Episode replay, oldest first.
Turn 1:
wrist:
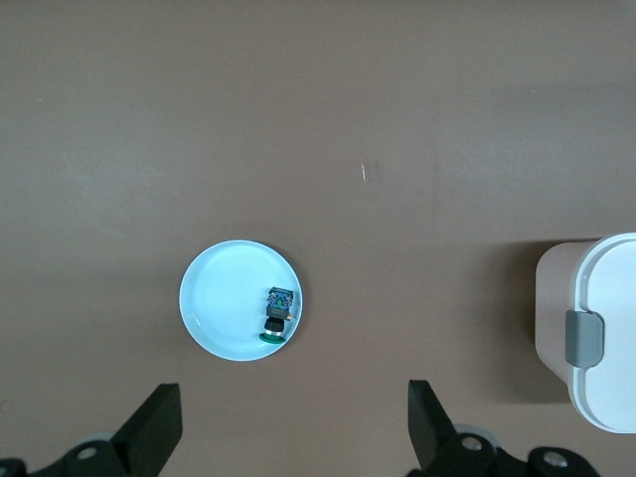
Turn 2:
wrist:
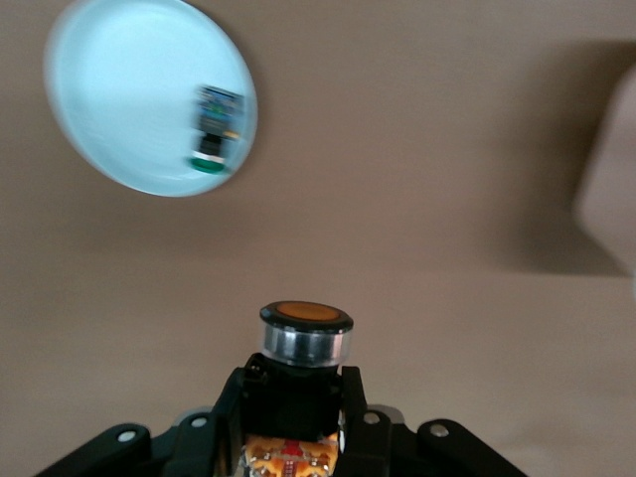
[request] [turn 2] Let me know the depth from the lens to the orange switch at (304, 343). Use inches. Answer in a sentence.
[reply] The z-distance from the camera to the orange switch at (304, 343) is 5 inches.
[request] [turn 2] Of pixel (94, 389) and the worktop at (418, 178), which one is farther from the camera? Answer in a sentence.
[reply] Depth comparison of the worktop at (418, 178) and pixel (94, 389): the farther is pixel (94, 389).
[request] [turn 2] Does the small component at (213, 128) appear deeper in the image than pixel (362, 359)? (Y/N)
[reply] N
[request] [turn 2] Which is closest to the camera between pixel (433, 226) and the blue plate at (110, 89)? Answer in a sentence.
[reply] From the camera's viewpoint, the closer of pixel (433, 226) and the blue plate at (110, 89) is the blue plate at (110, 89).
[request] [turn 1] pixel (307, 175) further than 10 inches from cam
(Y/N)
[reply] Y
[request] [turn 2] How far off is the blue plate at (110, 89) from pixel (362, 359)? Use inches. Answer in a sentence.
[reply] Pixel (362, 359) and the blue plate at (110, 89) sit about 17 inches from each other.
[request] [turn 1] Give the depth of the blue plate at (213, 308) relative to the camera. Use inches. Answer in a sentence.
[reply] Looking through the camera, the blue plate at (213, 308) is about 23 inches away.
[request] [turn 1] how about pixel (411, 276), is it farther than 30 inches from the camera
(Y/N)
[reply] N
